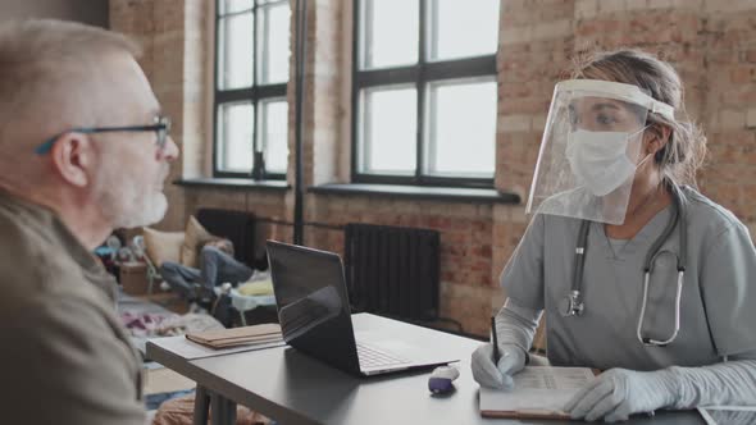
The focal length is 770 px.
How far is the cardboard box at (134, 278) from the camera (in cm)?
703.5
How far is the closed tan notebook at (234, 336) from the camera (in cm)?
214.8
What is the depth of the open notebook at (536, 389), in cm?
165.1
